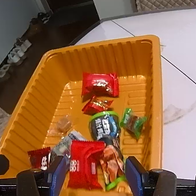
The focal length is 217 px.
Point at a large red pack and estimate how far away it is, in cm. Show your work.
Pixel: (100, 84)
Edges: (82, 84), (119, 85)
Apparent size = √((119 - 82)² + (85 - 84)²) = 37 px
Actual size ≈ 6.3 cm
Distance = focal length · actual size / apparent size = 217 · 6.3 / 37 = 36.9 cm
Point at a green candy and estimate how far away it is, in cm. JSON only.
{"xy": [132, 123], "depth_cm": 29.2}
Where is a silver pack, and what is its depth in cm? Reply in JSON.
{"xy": [64, 145], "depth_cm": 29.7}
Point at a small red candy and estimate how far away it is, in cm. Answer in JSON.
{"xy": [97, 104], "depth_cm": 33.6}
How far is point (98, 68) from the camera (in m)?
0.396
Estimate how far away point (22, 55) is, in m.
2.275
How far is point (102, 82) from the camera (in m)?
0.357
